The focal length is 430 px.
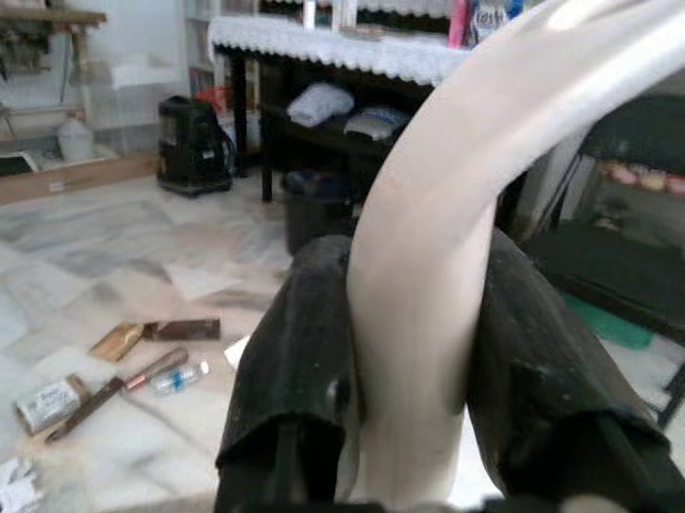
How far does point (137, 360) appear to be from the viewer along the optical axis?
1.109 m

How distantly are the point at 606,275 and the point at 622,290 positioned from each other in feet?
0.158

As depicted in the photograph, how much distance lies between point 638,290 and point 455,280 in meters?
0.976

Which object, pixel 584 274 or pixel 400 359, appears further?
pixel 584 274

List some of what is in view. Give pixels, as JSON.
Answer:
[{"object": "curved pale dustpan handle", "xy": [471, 160]}]

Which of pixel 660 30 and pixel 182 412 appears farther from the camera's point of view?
pixel 182 412

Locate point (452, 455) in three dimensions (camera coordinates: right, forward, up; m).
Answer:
(0.022, 0.087, -0.042)

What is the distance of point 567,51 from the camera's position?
0.078 meters

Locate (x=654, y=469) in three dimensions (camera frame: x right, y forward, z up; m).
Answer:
(0.050, 0.069, -0.035)

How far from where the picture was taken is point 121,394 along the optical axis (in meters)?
1.006

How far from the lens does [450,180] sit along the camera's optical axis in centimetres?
7.6

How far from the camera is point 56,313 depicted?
1.234 metres

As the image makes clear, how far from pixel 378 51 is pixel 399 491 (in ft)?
4.978

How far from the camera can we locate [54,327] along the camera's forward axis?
118.6 centimetres

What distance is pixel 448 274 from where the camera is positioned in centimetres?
6.1

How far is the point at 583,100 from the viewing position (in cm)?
7.8
